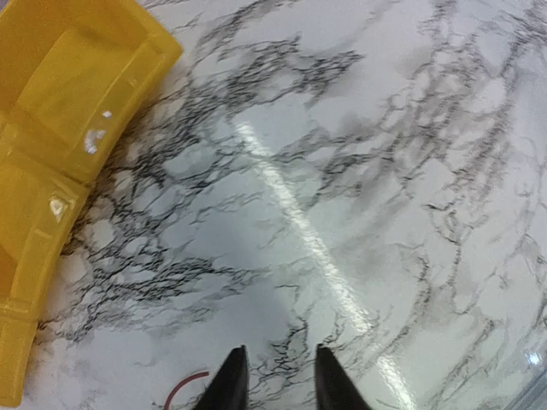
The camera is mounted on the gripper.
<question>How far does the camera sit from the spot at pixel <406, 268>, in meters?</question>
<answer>0.200 meters</answer>
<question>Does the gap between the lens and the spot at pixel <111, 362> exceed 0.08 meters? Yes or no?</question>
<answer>Yes</answer>
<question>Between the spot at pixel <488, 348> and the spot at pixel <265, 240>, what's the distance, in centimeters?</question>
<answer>23.0 centimeters</answer>
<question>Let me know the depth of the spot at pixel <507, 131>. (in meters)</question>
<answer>0.213 meters</answer>
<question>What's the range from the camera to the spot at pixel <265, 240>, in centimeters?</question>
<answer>19.9 centimeters</answer>
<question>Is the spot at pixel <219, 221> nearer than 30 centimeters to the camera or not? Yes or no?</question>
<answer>Yes</answer>
